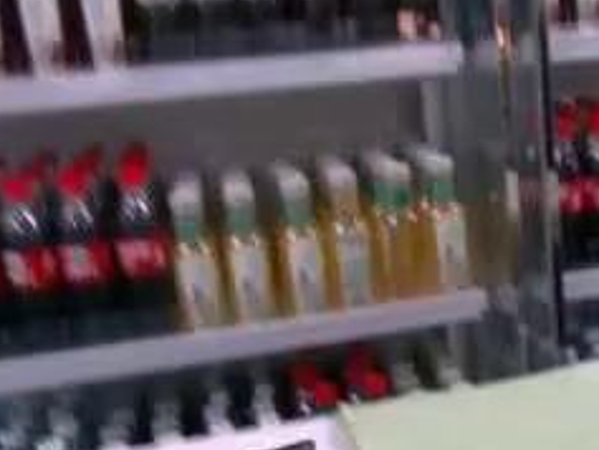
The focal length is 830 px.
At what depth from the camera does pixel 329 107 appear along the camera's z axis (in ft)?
3.613

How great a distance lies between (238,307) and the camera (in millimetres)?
900

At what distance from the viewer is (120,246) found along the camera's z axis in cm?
88.4

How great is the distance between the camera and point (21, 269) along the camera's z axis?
88.0 cm

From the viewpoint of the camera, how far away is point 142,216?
878 millimetres

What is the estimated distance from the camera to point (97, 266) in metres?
0.883

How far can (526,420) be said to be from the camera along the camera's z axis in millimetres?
519

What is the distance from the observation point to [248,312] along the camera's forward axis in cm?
89.7
